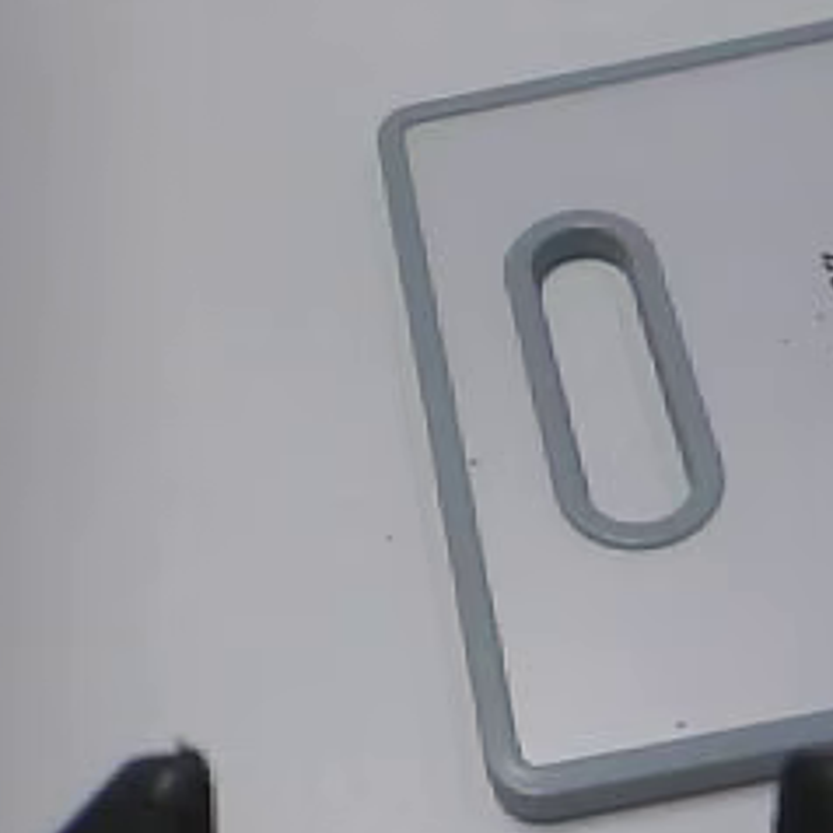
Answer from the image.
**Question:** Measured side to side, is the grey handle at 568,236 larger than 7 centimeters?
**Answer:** no

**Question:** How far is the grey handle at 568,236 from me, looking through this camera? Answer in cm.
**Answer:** 44.9 centimeters

